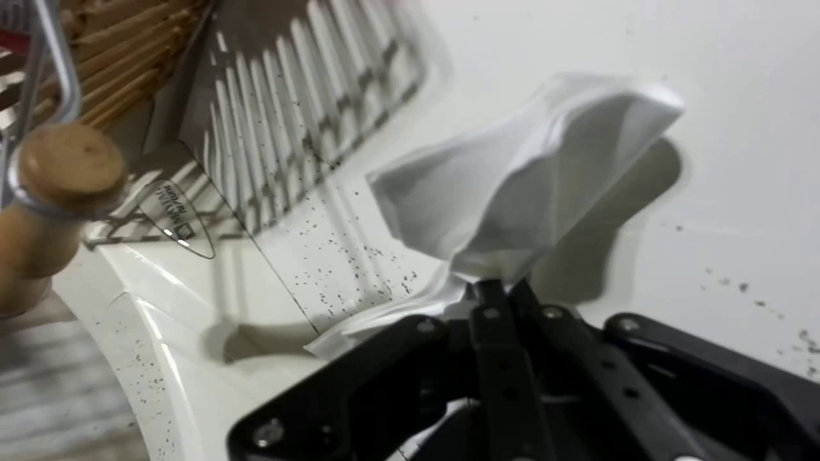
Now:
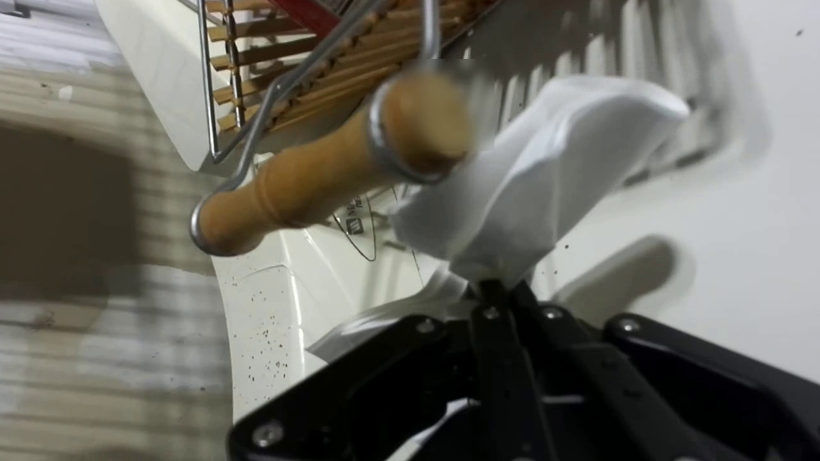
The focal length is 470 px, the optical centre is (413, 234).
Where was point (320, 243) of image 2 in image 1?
[154, 258]
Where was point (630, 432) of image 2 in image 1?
on the gripper
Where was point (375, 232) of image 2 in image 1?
[207, 231]
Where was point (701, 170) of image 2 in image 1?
[419, 100]
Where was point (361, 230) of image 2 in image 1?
[192, 233]
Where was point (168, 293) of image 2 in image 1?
[56, 349]
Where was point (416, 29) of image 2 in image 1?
[145, 34]
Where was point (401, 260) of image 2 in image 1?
[241, 249]
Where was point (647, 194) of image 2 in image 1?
[392, 130]
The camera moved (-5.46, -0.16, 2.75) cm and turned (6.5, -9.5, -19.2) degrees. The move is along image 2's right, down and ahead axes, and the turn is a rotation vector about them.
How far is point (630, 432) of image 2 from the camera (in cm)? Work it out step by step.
Same point in image 1: it moves with the camera, so can't triangulate
Depth by eye ≈ 7.7 cm
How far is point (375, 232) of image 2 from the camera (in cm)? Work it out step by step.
Same point in image 1: (207, 231)
Lens distortion: small
With the camera's turn undone = (207, 231) rotated by (-6.5, 9.5, 19.2) degrees = (296, 231)
Shift in x = 296 - 375 = -79 px
Pixels from centre = 296 - 413 = -117 px
Depth = (focal length · move right - pixels from centre · move ahead) / shift = (470 · (-5.46) - (-117) · 2.75) / (-79) = (-2566.2 - (-321.75)) / (-79) = -2244.45 / (-79) = 28.4 cm
